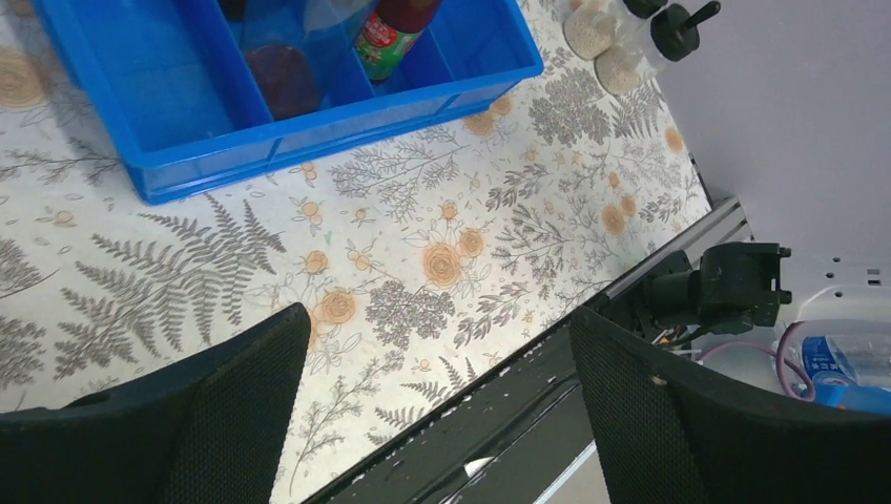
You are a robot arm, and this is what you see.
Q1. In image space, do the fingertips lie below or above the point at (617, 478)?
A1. Above.

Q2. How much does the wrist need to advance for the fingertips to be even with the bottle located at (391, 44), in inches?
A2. 10.6 in.

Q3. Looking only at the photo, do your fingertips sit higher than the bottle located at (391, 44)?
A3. No.

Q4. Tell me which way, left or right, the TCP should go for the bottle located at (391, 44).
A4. Left.

